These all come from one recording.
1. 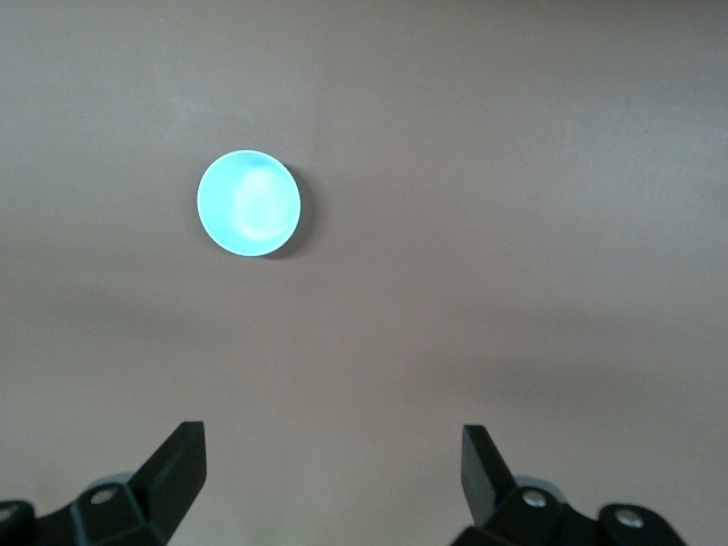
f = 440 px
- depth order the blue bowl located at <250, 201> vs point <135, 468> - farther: point <135, 468>
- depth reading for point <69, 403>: 60.4 cm
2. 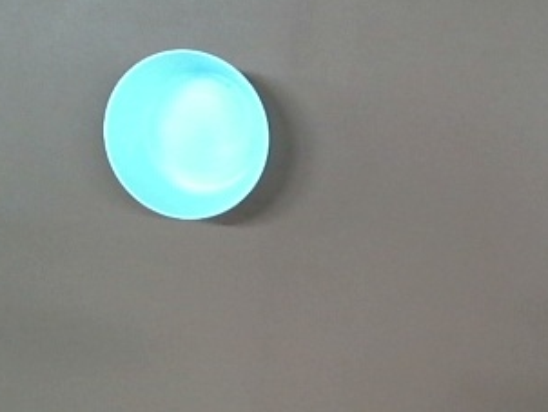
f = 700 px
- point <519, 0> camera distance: 50.1 cm
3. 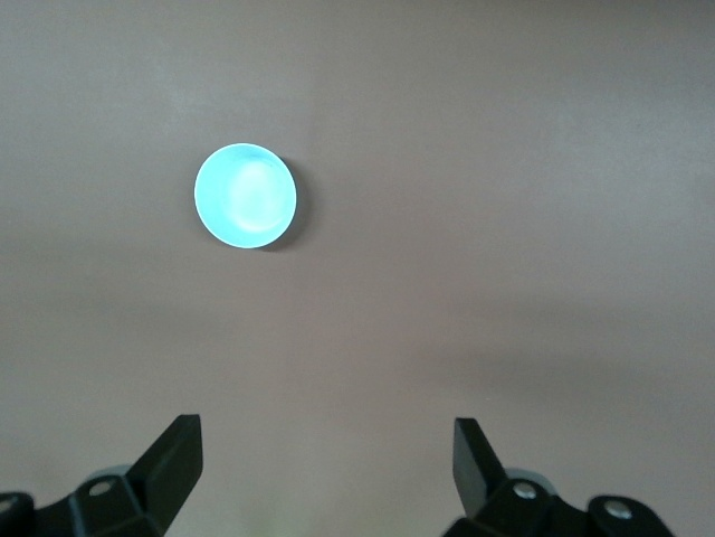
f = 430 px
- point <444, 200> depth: 52.8 cm
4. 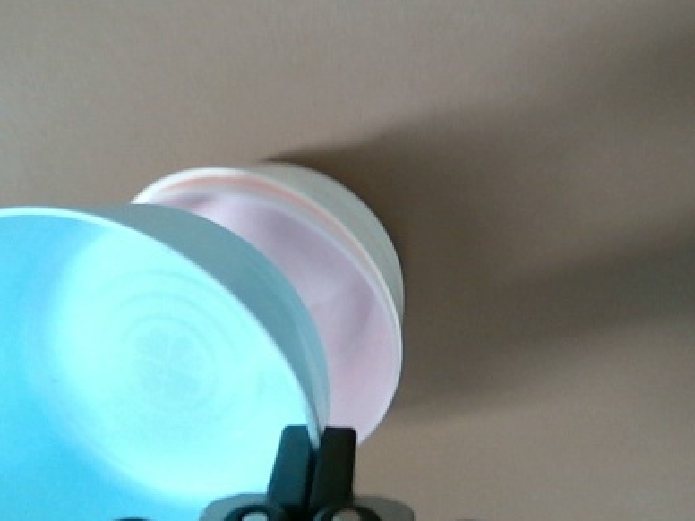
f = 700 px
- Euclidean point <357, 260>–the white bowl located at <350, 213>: 2.1 cm
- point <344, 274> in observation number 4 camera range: 23.7 cm
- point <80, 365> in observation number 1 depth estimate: 59.2 cm
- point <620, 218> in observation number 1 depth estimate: 52.4 cm
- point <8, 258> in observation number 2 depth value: 60.0 cm
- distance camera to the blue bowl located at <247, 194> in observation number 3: 53.4 cm
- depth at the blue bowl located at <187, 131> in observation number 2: 55.4 cm
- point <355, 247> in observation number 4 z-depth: 23.3 cm
